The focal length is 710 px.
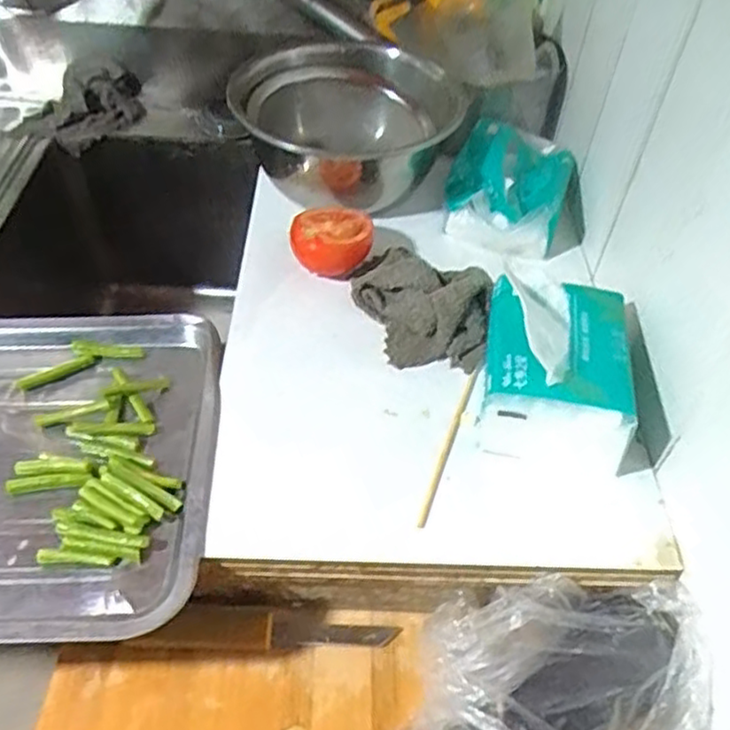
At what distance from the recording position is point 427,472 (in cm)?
50.3

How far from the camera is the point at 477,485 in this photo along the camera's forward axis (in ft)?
1.60

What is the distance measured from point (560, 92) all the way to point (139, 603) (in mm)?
591

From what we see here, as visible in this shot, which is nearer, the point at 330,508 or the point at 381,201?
the point at 330,508

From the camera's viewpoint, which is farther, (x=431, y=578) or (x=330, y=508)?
(x=330, y=508)

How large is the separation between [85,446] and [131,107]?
1.653 ft

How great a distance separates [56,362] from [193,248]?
1.530ft

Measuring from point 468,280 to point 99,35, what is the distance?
547mm

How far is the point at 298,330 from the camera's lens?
538 millimetres

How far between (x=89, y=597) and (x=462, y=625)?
218mm

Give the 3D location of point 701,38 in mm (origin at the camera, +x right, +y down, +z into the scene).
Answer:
(214, -208, 450)

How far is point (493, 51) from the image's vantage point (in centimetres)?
65.0

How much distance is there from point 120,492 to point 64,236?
1.784 feet

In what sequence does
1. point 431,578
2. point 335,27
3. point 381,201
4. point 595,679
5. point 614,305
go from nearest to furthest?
point 595,679 < point 431,578 < point 614,305 < point 381,201 < point 335,27

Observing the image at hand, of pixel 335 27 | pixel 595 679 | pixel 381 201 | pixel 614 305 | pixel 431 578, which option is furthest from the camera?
pixel 335 27

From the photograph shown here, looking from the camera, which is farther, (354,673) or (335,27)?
(335,27)

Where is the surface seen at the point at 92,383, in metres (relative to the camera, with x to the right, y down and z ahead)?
(-0.199, 0.013, 0.517)

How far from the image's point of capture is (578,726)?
384mm

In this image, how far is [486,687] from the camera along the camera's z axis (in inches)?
15.94

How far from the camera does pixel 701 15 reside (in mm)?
440

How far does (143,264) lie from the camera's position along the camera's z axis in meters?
0.98

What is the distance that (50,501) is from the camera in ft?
1.48

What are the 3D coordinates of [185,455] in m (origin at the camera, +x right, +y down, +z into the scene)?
(-0.122, 0.062, 0.480)
